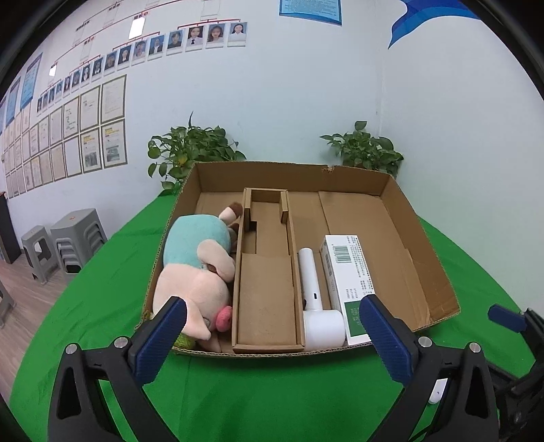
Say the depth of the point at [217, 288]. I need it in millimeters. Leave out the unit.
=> 231
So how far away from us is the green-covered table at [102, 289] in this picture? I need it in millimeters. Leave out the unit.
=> 328
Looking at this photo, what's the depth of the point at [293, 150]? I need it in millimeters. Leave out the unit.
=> 1131
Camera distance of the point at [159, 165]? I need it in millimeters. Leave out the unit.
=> 913
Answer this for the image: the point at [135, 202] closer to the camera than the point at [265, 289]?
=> nope
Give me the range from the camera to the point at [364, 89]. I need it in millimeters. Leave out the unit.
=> 926
